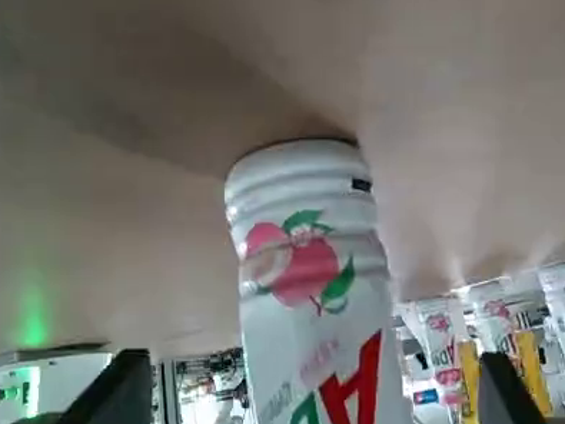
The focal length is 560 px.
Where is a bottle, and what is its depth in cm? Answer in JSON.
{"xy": [318, 355], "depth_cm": 19.7}
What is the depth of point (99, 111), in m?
0.173
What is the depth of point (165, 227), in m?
0.305
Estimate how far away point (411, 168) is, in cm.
28.8
